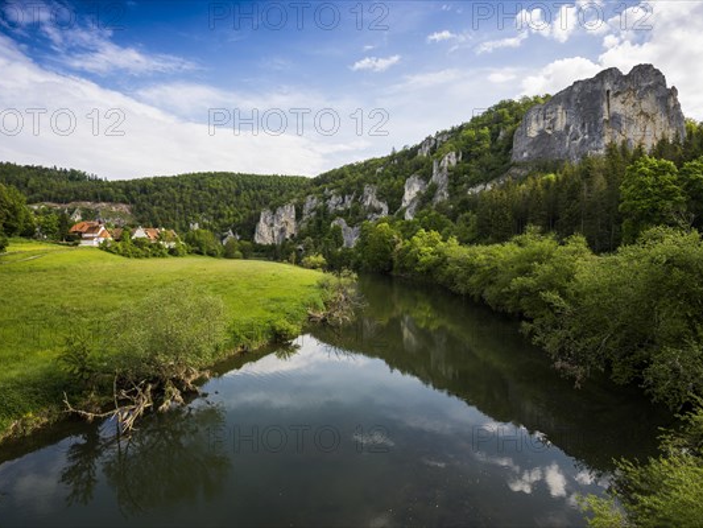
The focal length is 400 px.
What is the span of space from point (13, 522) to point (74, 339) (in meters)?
8.11

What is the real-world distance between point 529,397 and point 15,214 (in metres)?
81.4

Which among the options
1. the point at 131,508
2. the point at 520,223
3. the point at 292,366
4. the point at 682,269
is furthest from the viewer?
the point at 520,223

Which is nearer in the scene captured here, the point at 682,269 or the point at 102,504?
the point at 102,504

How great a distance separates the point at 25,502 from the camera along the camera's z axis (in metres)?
13.1

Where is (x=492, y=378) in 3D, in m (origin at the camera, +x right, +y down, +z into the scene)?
(8.82, 7.17, 25.48)

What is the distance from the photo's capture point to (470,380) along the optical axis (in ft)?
83.0

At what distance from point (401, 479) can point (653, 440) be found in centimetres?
1114

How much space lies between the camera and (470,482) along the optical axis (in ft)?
48.3

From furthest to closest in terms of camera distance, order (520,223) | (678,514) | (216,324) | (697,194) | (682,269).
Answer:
(520,223), (697,194), (216,324), (682,269), (678,514)

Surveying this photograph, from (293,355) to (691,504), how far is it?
2387 cm

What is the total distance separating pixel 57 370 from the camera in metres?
18.6

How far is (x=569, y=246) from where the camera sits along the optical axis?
3280 centimetres

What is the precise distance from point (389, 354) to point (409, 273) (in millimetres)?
47820

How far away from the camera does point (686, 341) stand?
1692cm

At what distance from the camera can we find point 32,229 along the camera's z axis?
238 feet

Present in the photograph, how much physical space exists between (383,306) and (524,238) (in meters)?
17.8

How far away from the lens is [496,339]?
3363 centimetres

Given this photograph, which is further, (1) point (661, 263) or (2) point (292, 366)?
(2) point (292, 366)

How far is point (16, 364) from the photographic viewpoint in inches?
721

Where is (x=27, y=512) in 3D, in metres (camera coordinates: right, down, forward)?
(-10.51, 8.05, 12.62)

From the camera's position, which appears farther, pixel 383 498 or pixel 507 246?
pixel 507 246

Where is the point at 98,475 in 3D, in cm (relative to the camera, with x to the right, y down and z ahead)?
(-950, 794, 1469)
